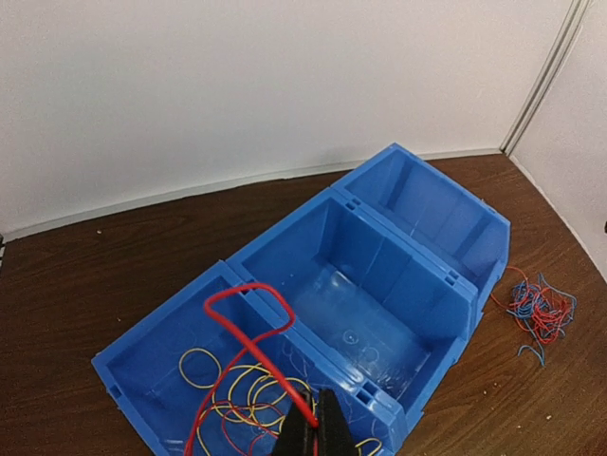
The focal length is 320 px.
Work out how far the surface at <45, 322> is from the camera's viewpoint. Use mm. 319
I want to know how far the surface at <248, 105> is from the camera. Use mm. 437
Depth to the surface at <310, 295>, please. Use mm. 401
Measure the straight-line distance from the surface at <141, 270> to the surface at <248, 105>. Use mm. 278
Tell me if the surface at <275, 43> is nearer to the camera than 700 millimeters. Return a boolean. True
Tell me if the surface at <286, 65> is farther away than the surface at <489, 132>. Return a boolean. False
